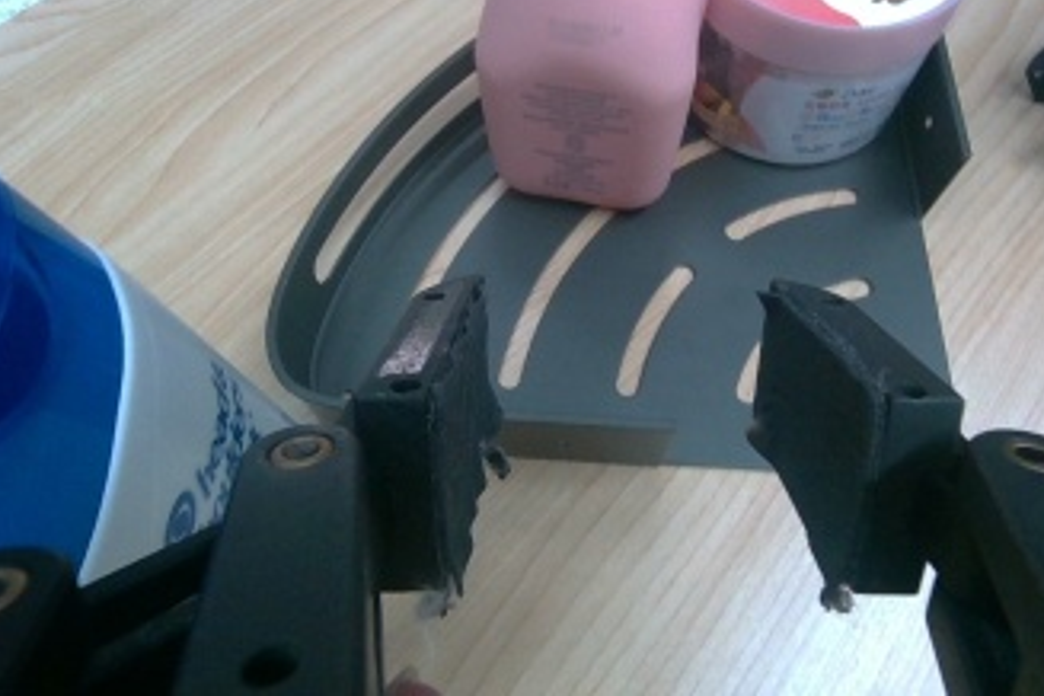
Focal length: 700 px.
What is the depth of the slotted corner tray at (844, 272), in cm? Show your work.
Physical span ≈ 22.7 cm
Edges: (292, 254), (927, 259)
Span in pixels = √((927 - 292)² + (259 - 254)²) = 635 px
Depth = focal length × physical span / span in pixels = 700 × 22.7 / 635 = 25.0 cm
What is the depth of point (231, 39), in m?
0.32
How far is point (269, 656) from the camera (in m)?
0.05
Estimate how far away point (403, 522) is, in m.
0.08
